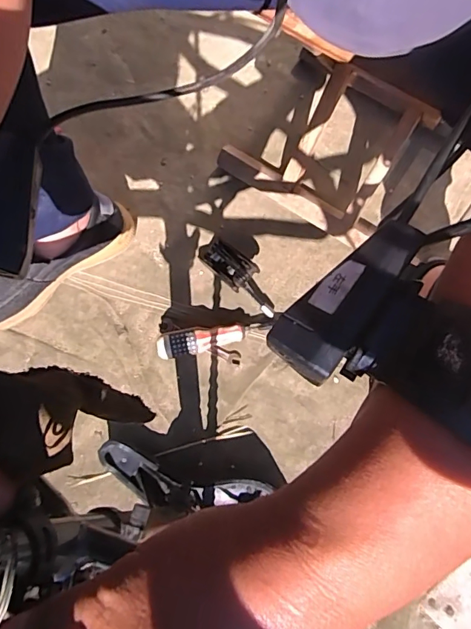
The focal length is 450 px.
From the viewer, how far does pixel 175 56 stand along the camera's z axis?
27.81 inches

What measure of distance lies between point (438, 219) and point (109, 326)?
506 mm

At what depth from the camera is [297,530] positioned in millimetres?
143

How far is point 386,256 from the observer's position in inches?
6.89

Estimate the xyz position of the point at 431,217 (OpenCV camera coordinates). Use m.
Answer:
(0.297, -0.147, 0.687)

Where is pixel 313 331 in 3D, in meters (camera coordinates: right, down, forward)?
(0.029, 0.007, 0.172)

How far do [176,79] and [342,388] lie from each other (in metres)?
0.54

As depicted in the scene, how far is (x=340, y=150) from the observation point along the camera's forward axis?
2.285 ft

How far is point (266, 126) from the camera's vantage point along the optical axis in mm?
702

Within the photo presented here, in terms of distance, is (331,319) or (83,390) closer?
(331,319)

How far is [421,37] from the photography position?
10.19 inches

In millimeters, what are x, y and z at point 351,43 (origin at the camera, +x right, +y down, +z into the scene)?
(70, -163, 273)

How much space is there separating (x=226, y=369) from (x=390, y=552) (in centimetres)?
47.7

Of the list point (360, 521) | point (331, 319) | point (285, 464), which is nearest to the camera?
point (360, 521)

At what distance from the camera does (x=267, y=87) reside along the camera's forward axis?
2.355ft

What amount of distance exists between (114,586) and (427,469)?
110 millimetres

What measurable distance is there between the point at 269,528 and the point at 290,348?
0.06m

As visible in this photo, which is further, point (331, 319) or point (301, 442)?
point (301, 442)

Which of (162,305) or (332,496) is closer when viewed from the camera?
(332,496)

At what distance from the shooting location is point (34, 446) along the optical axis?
0.24m

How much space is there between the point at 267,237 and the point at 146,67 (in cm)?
32.7

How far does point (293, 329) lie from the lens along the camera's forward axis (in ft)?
0.57

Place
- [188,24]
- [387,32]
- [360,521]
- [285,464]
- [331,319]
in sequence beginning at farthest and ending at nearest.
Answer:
[188,24] > [285,464] > [387,32] > [331,319] > [360,521]
